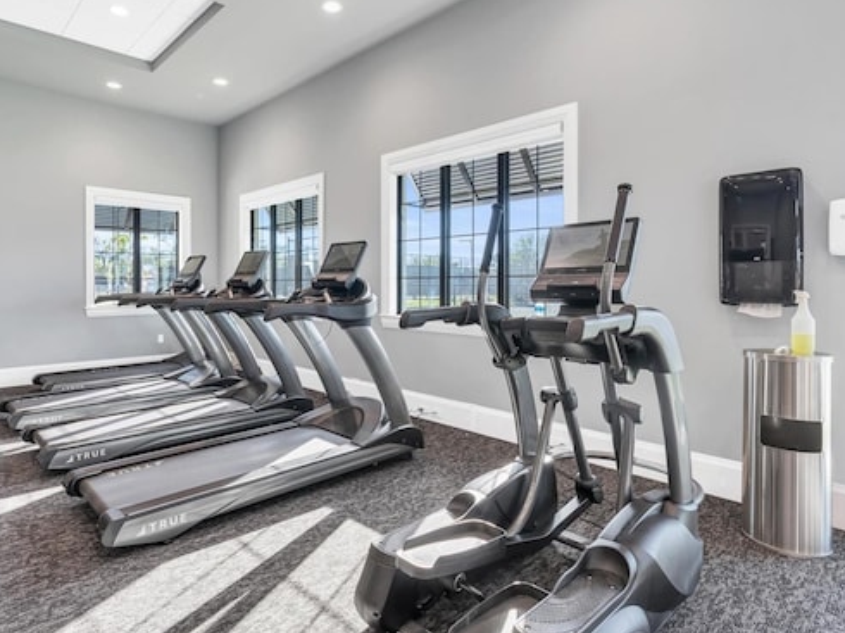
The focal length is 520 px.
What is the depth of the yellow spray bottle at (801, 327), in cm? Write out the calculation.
Endpoints: (804, 290), (801, 356)
Actual size ~ 29.6 cm
Size in the image = sqrt((804 - 801)**2 + (356 - 290)**2) = 66 px
Distance = focal length * actual size / size in the image = 520 * 29.6 / 66 = 233.2 cm
